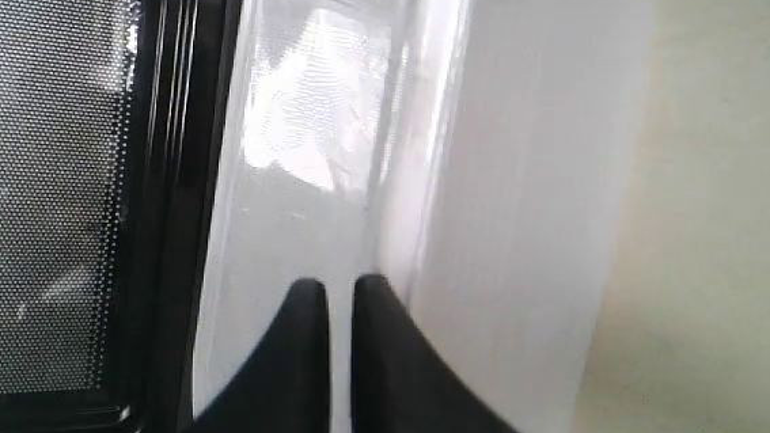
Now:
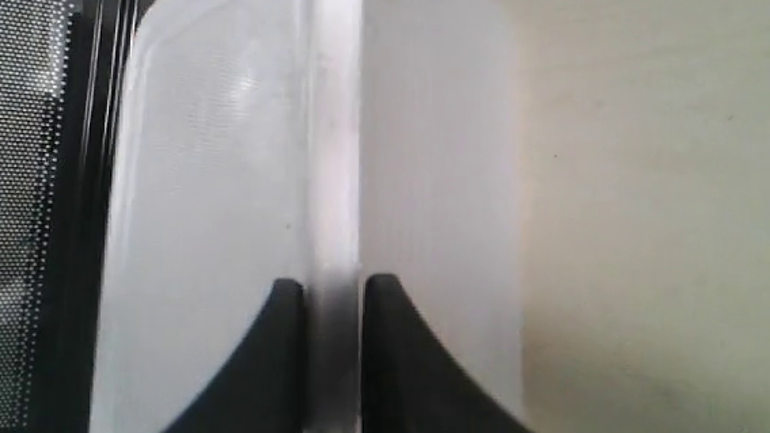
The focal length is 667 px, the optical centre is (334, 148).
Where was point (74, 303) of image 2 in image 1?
[138, 285]
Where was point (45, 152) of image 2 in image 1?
[114, 145]
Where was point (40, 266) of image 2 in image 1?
[111, 250]
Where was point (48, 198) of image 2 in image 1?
[118, 188]
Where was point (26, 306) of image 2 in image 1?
[99, 286]
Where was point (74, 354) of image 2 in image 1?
[139, 334]
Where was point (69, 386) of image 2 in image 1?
[135, 363]
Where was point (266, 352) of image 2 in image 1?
on the gripper
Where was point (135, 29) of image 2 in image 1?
[193, 25]
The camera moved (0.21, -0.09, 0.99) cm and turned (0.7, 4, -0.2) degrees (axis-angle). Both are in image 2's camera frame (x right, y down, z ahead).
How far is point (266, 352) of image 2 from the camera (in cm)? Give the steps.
In image 1: it moves with the camera, so can't triangulate
Depth ~ 9.0 cm
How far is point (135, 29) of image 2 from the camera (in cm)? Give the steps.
In image 1: (193, 25)
Lens distortion: small
With the camera's turn undone = (193, 25) rotated by (-0.7, -4, 0.2) degrees = (144, 31)
Parallax in x = 144 - 135 = 9 px, too small to triangulate
Depth ~ 32.6 cm
